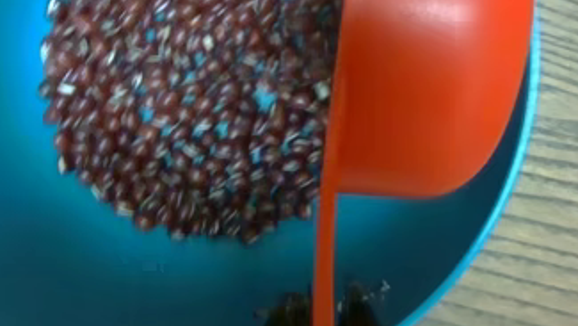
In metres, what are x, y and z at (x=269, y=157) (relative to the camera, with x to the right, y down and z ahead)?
(-0.006, -0.002, 0.197)

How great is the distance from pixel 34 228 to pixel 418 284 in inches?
4.36

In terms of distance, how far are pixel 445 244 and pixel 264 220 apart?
0.230ft

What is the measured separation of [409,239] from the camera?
0.162 meters

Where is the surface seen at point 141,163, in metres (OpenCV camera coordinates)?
(-0.048, 0.000, 0.195)

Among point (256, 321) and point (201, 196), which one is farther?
point (201, 196)

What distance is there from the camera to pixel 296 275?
0.183 meters

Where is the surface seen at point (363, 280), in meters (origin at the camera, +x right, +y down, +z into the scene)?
(0.021, 0.033, 0.166)

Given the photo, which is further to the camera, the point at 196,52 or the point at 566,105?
the point at 566,105

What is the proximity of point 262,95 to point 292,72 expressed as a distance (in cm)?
1.3

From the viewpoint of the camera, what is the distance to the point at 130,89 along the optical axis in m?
0.194

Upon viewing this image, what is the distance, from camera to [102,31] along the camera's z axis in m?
0.192

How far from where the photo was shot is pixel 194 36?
19.3 cm

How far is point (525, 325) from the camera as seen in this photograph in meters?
0.242

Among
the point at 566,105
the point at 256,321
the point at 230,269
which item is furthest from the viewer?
the point at 566,105

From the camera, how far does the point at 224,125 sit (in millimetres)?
197

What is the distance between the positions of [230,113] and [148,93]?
2.8cm

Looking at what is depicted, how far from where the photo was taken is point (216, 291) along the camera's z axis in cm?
18.2

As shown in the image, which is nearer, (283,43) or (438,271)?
(438,271)

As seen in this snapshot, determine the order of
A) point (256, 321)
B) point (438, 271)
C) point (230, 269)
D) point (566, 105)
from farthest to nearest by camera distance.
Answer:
point (566, 105), point (230, 269), point (256, 321), point (438, 271)

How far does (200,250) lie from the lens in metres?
0.194

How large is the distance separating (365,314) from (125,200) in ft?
0.422

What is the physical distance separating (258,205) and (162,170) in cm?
3.4
